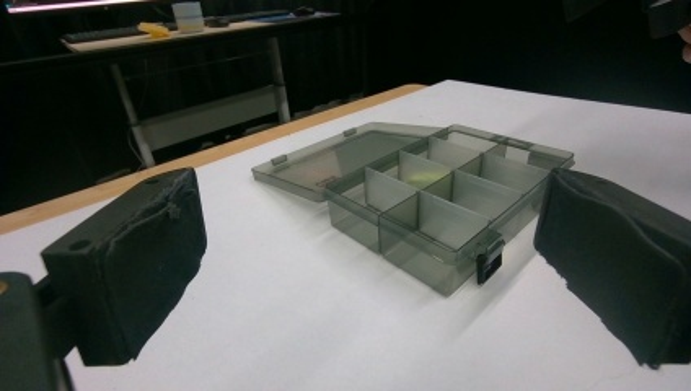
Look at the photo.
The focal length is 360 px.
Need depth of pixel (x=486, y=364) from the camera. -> 19.7 cm.
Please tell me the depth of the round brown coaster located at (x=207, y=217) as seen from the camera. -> The camera can't see the round brown coaster from here.
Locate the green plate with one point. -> The camera can't see the green plate from here.
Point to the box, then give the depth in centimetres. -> (x=424, y=202), 28.1 cm
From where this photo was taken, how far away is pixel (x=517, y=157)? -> 35.4 cm.
